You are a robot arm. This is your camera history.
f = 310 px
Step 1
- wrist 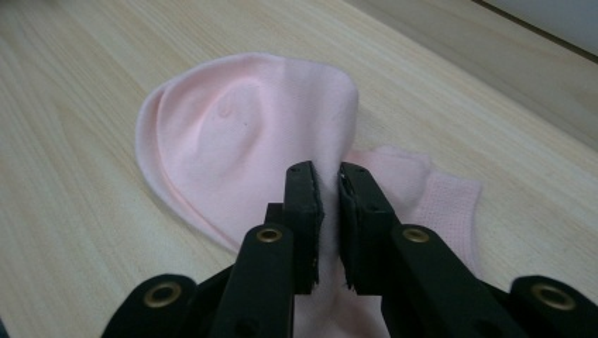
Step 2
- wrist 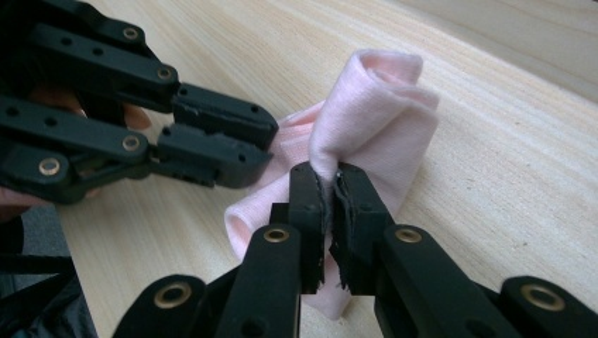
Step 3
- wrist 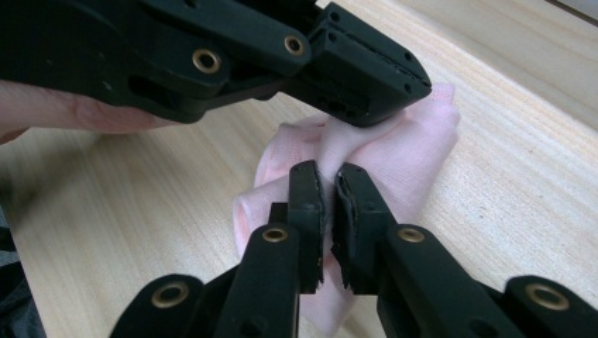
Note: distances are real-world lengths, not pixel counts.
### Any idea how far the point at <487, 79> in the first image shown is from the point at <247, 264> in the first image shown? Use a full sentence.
The straight-line distance between the point at <487, 79> in the first image shown and the point at <247, 264> in the first image shown is 0.145 metres.

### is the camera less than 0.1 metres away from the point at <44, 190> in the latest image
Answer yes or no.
no

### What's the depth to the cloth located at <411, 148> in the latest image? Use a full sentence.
Relative to the camera, the cloth located at <411, 148> in the latest image sits at a depth of 0.092 metres.

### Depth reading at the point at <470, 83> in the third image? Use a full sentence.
From where the picture was taken, the point at <470, 83> in the third image is about 0.132 metres away.

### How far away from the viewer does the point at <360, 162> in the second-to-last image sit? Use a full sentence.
The distance from the camera to the point at <360, 162> in the second-to-last image comes out to 0.092 metres.

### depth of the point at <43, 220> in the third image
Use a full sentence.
The point at <43, 220> in the third image has a depth from the camera of 0.152 metres.

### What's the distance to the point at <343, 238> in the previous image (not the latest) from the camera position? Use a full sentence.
The camera sees the point at <343, 238> in the previous image (not the latest) at a depth of 0.077 metres.

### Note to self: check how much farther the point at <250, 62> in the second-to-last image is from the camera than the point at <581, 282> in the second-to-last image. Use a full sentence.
Depth-wise, the point at <250, 62> in the second-to-last image exceeds the point at <581, 282> in the second-to-last image by 0.083 metres.

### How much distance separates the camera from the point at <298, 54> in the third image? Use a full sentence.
The point at <298, 54> in the third image is at a depth of 0.070 metres.

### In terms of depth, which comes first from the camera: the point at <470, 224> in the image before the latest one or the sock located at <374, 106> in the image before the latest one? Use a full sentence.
Of the point at <470, 224> in the image before the latest one and the sock located at <374, 106> in the image before the latest one, the camera is closer to the sock located at <374, 106> in the image before the latest one.

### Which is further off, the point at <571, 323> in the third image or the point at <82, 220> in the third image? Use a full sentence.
Of the point at <571, 323> in the third image and the point at <82, 220> in the third image, the one farther from the camera is the point at <82, 220> in the third image.

